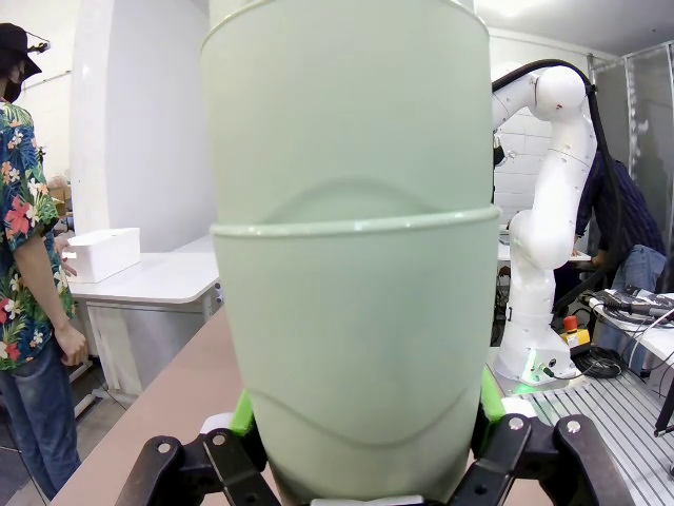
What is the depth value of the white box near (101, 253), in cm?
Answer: approximately 124 centimetres
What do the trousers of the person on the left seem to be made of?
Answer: Denim
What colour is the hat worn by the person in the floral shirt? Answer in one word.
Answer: Black
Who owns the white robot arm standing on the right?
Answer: The photo can't tell me who owns the robot arm.
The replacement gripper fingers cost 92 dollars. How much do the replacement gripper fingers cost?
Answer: 92 dollars
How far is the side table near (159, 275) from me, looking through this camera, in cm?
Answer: approximately 132 centimetres
